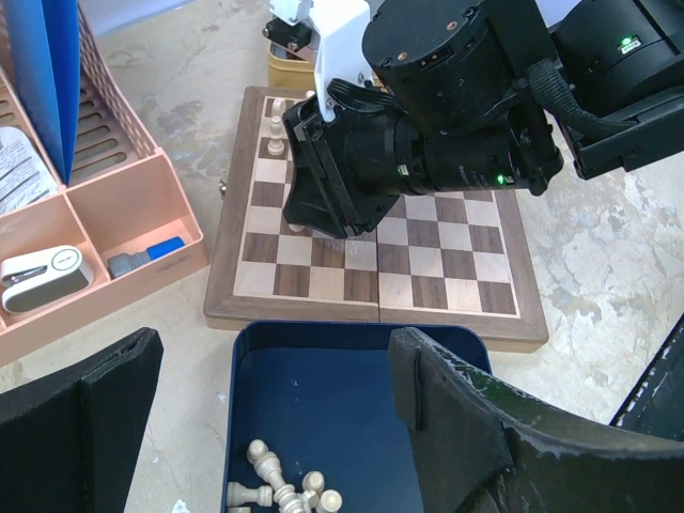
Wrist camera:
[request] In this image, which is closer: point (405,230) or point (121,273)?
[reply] point (121,273)
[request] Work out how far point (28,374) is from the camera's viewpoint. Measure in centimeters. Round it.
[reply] about 34 cm
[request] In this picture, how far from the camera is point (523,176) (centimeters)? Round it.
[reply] about 25 cm
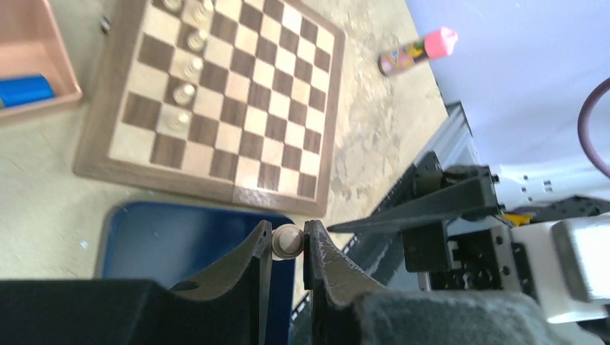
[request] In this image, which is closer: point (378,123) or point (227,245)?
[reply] point (227,245)
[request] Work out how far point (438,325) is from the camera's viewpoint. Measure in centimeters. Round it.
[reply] about 3 cm
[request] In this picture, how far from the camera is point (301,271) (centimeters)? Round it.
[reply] about 42 cm
